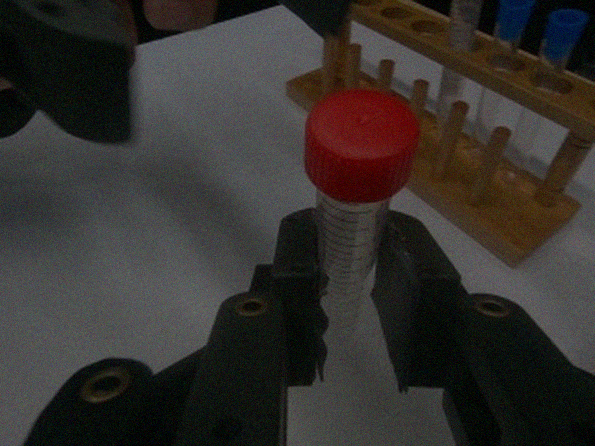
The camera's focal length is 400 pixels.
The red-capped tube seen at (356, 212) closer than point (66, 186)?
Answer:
yes
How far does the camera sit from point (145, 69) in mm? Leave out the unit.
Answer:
406
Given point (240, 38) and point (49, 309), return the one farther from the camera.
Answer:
point (240, 38)
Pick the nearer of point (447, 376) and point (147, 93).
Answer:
point (447, 376)
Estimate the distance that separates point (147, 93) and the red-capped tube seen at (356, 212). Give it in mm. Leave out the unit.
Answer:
359
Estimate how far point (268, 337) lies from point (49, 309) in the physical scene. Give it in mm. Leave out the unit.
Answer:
220
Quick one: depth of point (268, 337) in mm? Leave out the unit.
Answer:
62
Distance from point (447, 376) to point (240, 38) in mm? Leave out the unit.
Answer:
448
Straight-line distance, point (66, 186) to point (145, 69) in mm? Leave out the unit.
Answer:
168
